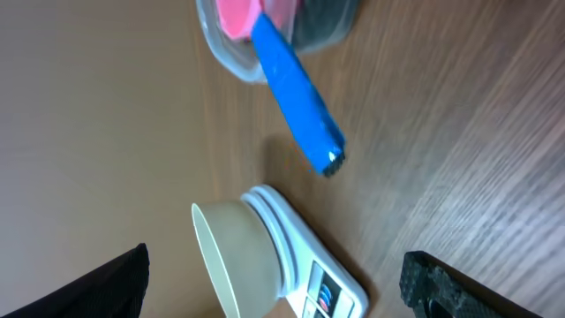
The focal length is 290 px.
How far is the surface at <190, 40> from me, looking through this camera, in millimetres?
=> 506 millimetres
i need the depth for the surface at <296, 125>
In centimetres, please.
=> 12 centimetres
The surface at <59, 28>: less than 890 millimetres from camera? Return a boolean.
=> true
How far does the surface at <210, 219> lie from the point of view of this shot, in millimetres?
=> 307 millimetres
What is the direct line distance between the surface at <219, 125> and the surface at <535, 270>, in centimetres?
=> 46 centimetres
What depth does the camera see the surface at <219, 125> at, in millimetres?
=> 522 millimetres
